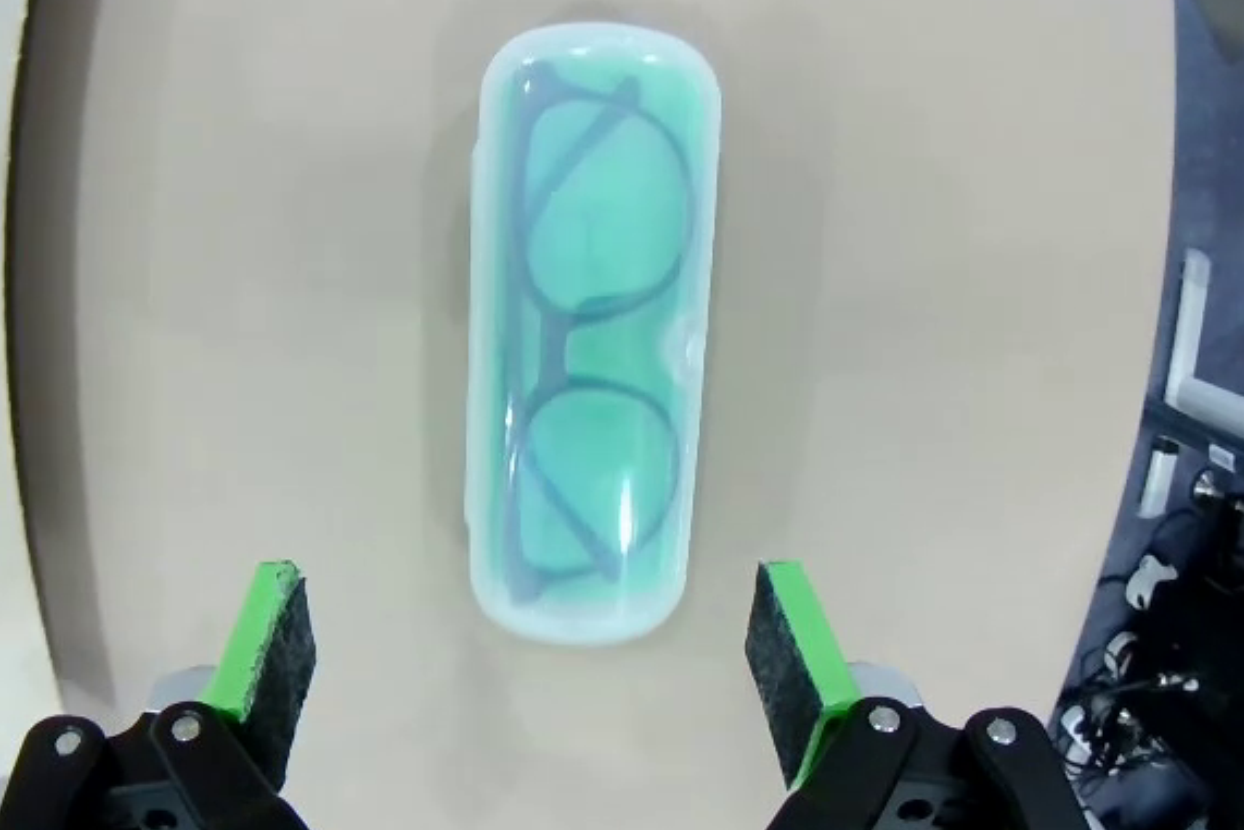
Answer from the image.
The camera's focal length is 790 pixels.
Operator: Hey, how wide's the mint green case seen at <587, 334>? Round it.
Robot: Around 7 cm across.
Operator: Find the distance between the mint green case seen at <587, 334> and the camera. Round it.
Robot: 20 cm from the camera.
